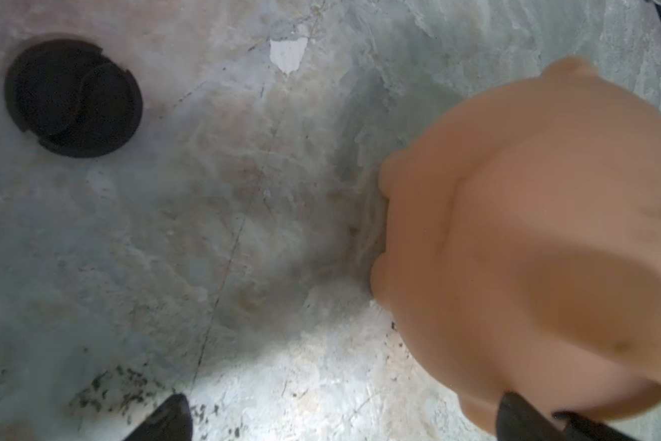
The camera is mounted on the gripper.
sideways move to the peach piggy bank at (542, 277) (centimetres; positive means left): -6
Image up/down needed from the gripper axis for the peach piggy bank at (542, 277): up
